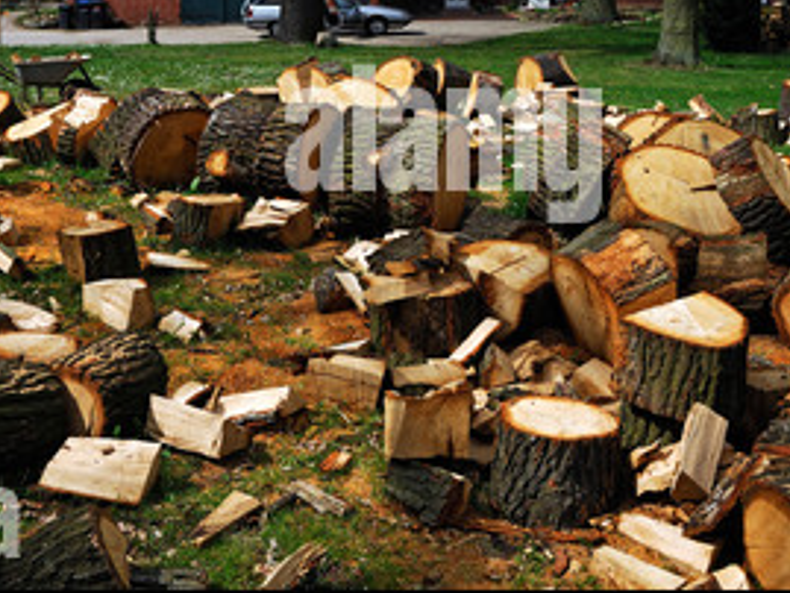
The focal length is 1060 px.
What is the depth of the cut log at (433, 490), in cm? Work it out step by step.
Endpoints: (385, 489), (471, 489)
True size ≈ 30.3 cm
Size in the image = 471 − 385 = 86 px
Distance = focal length × true size / size in the image = 1060 × 30.3 / 86 = 373.5 cm
